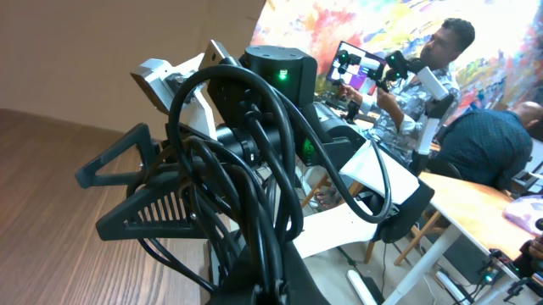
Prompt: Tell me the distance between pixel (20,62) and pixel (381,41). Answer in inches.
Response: The real-world distance between pixel (20,62) and pixel (381,41) is approximately 98.4 inches.

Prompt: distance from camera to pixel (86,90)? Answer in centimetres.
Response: From the viewpoint of this photo, pixel (86,90) is 75.0 centimetres away.

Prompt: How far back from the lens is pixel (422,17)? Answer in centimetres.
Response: From where the picture was taken, pixel (422,17) is about 240.0 centimetres away.

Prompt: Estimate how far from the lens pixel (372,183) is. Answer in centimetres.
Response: Pixel (372,183) has a depth from the camera of 40.4 centimetres.

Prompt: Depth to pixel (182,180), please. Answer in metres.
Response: Pixel (182,180) lies at roughly 0.190 metres from the camera.

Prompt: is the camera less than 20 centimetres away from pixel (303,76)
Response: no

